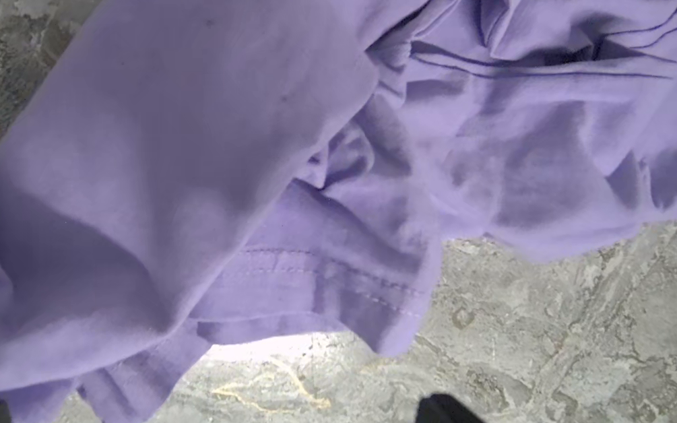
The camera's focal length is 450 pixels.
> the depth at pixel (551, 412), in centimeters?
Approx. 33.0 cm.
> Estimate the camera's range to pixel (437, 409). Give it in centimeters.
Approx. 10.1 cm.
> What is the distance between the camera and pixel (372, 134), in centimeters?
Approx. 16.0 cm.
> the depth at pixel (115, 161), in centimeters?
Approx. 12.0 cm.
> Pixel (494, 52) vs pixel (372, 168), which is nearer the lens?
Pixel (372, 168).
